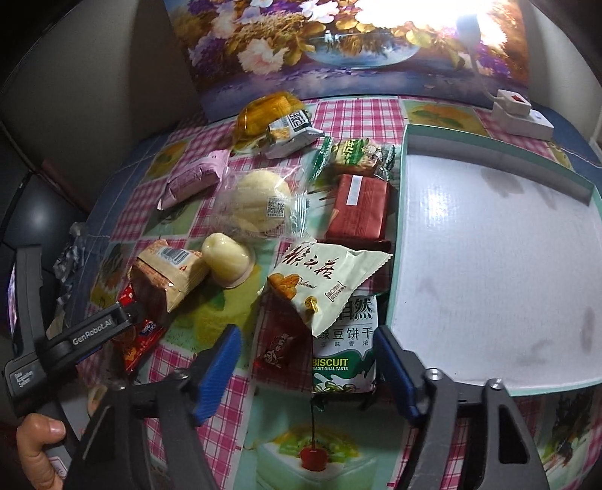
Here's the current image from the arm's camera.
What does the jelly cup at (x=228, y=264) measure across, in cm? Something like 3.8cm.
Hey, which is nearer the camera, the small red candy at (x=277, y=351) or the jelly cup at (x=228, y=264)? That would be the small red candy.
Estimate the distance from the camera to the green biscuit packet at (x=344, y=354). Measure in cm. 12.9cm.
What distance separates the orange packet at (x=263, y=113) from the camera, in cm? About 26.4cm.
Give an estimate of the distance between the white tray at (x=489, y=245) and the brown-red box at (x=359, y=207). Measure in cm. Around 11.6cm.
